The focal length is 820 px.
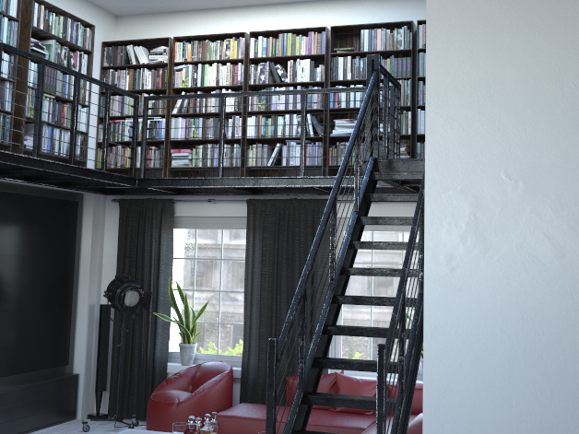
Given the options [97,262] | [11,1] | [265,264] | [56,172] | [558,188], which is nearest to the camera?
[558,188]

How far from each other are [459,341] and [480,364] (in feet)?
0.40

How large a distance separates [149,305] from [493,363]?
5.41 m

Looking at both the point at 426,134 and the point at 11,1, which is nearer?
the point at 426,134

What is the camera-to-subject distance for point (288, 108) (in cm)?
840

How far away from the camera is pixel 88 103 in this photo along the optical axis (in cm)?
849

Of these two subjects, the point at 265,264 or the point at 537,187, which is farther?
the point at 265,264

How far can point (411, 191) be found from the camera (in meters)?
7.84

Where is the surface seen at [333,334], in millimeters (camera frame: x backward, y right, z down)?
(-4948, 264, 698)

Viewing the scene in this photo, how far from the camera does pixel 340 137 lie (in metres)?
8.23

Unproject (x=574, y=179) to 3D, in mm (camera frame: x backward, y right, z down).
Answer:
(-3288, 1160, -153)

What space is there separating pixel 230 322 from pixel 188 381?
83 cm

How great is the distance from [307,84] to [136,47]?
2.06 m

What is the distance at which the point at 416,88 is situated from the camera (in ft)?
26.0

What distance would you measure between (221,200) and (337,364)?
14.1ft

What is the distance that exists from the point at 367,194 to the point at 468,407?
265cm

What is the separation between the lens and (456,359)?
3410 millimetres

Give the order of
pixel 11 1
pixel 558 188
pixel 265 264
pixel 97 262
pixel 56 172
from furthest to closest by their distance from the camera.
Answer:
pixel 97 262 > pixel 265 264 > pixel 11 1 > pixel 56 172 > pixel 558 188

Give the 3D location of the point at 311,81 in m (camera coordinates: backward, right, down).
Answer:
(-8.30, 0.22, -1.39)

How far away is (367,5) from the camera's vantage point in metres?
8.45

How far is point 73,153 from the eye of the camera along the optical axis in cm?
715

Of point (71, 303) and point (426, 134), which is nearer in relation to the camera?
point (426, 134)

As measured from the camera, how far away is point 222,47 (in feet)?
28.6
